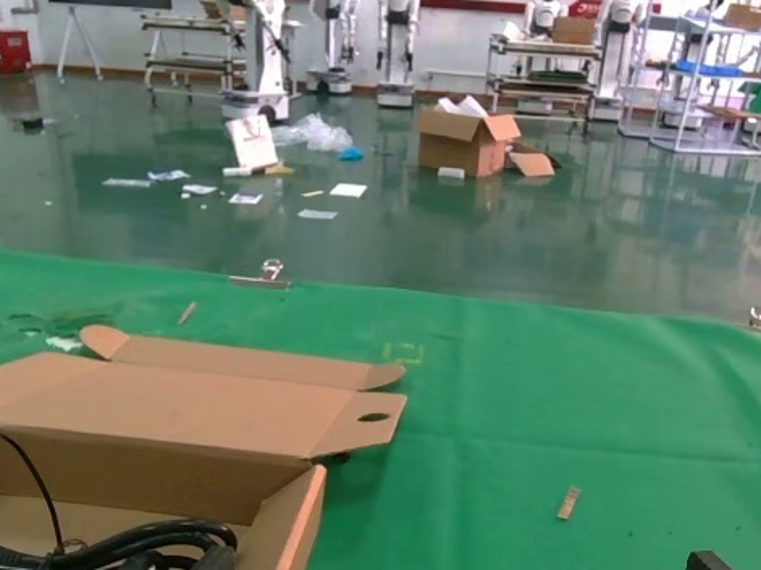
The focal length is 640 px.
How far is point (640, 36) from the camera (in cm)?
522.4
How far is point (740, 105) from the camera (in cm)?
517.9
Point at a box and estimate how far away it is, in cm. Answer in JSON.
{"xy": [469, 144], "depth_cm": 408.6}
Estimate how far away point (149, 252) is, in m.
2.785
